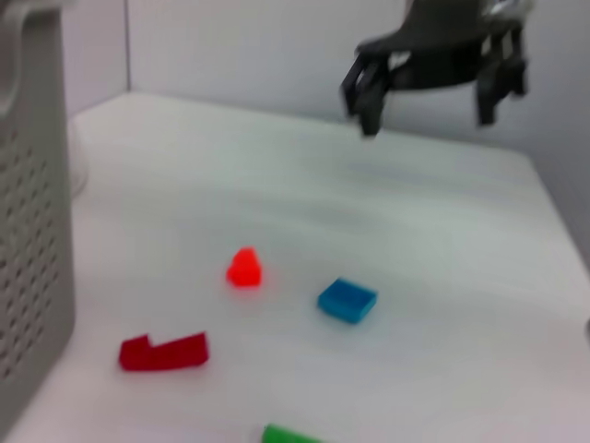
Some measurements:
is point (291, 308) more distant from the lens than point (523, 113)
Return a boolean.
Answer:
false
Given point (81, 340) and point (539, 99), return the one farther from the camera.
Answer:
It would be point (539, 99).
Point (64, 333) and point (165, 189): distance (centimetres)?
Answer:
It comes to 25.3 cm.
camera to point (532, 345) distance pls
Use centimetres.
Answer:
Approximately 37.8 cm.
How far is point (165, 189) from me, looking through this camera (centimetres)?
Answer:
54.8 cm from the camera.
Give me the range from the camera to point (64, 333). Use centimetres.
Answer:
It's roughly 31.3 cm from the lens.
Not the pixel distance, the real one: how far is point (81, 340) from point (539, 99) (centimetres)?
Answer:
Around 68.9 cm, point to point.
